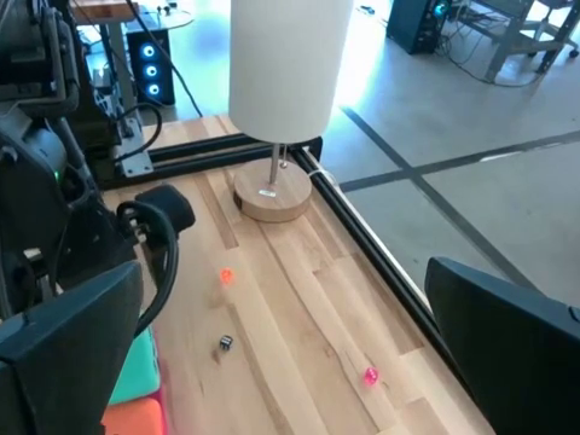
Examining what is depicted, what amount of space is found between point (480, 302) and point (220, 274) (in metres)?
0.53

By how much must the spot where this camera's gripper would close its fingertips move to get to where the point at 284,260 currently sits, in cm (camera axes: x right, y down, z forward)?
(-1.1, 4.9, 51.5)

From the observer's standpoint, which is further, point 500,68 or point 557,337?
point 500,68

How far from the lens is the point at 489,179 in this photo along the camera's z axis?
7.487 ft

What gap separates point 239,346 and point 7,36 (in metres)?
0.42

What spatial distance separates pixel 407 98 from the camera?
289.2 cm

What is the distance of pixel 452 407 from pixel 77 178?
485 millimetres

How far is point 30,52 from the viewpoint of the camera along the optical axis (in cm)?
23.0

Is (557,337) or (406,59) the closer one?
(557,337)

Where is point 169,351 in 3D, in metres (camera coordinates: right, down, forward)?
(-0.155, 0.172, 0.497)

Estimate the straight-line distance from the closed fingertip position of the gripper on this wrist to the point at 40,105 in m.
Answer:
0.21

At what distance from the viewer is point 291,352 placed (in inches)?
20.35

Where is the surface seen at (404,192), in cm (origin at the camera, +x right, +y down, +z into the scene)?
(59.4, -13.0, 213.0)

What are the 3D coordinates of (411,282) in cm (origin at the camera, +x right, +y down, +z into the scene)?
(17.8, 9.6, 60.2)

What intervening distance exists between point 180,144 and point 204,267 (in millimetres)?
307

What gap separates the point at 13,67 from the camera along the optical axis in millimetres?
228

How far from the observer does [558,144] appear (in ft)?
8.55

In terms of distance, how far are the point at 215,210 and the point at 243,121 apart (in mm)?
189

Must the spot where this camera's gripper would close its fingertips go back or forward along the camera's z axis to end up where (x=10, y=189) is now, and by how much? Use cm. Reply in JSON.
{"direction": "forward", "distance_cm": 8.8}

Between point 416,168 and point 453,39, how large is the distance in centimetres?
200.0

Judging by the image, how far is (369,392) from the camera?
19.40 inches

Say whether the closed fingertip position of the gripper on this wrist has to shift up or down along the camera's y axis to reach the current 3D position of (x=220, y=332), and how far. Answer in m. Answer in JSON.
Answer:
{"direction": "down", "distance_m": 0.137}

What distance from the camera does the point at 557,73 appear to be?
133.19 inches

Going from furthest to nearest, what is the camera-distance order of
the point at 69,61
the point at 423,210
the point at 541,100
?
the point at 541,100 → the point at 423,210 → the point at 69,61

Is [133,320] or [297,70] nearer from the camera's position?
[133,320]

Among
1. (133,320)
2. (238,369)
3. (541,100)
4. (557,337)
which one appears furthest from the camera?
(541,100)

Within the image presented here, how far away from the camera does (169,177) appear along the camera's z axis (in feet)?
2.40
